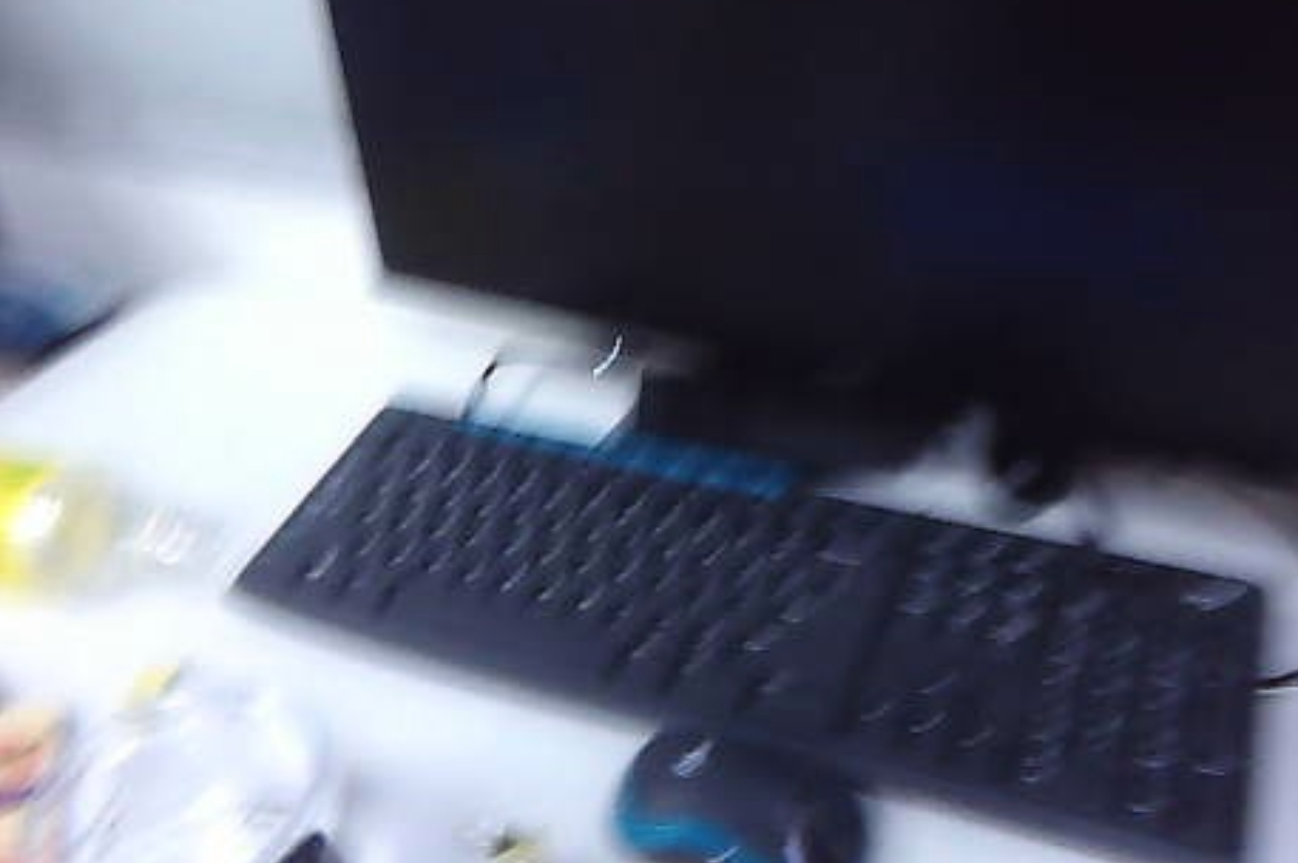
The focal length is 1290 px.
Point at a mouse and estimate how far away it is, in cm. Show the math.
Location: (708, 801)
Edge pixels: (622, 778), (862, 858)
Size in the image = √((862 - 622)² + (858 - 778)²) = 253 px
Real size ≈ 9.0 cm
Distance from the camera = focal length · real size / size in the image = 1290 · 9.0 / 253 = 45.9 cm
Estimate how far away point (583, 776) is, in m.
0.513
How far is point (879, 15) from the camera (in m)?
0.488
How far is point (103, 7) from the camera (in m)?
0.850
